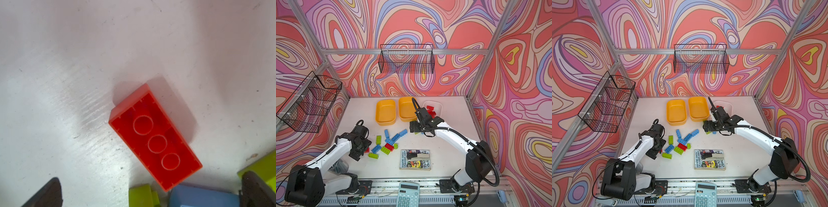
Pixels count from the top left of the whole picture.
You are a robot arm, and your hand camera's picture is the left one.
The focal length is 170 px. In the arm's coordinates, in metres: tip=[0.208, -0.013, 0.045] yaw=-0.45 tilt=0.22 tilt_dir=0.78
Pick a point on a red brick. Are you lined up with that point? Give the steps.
Red brick: pixel (155, 137)
Spot straight below the gripper: (132, 145)
Offset right in the picture ≈ 0.014 m
Offset up in the picture ≈ 0.018 m
Picture right, in the arm's axes = (cos(yaw), sin(yaw)) = (cos(-0.45), sin(-0.45)) = (0.900, -0.435)
Picture up, in the arm's axes = (-sin(yaw), cos(yaw)) = (0.435, 0.900)
Move = offset right × picture right + offset up × picture up = 0.014 × (0.900, -0.435) + 0.018 × (0.435, 0.900) = (0.020, 0.010) m
Target = tip + move = (0.208, -0.013) + (0.020, 0.010) = (0.228, -0.003) m
Distance to move = √(0.020² + 0.010²) = 0.022 m
Lined up (within 0.02 m)? 0.022 ≥ 0.02, so no
